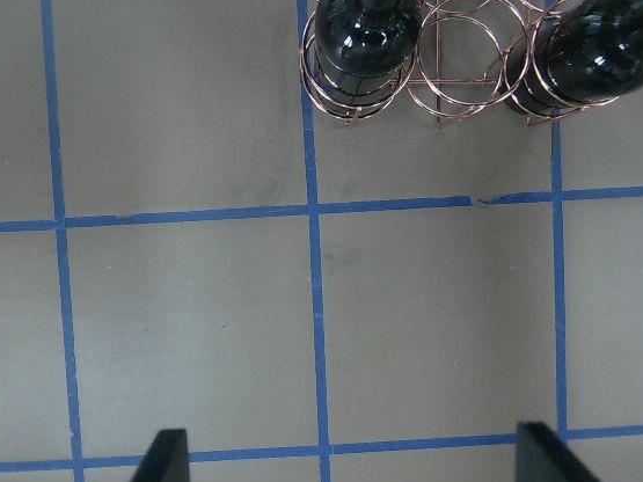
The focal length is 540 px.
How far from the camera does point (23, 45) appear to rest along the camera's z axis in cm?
50.1

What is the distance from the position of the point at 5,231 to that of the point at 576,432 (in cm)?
59.8

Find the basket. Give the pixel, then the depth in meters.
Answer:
(467, 55), 0.513 meters

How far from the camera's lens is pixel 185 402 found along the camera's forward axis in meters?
0.529

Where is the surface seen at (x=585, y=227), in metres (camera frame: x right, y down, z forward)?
(0.259, -0.013, 0.529)

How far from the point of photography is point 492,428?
54.0cm

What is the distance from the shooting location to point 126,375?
1.724ft

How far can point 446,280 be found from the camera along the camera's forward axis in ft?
1.733

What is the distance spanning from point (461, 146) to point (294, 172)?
0.536 ft

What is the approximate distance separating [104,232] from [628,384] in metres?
0.540

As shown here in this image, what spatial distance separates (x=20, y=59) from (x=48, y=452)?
38.4 cm

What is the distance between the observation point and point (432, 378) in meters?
0.534

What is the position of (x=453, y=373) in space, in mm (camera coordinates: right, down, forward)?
(131, 132, 535)

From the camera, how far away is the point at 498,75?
472mm

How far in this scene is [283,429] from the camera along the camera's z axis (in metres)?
0.533
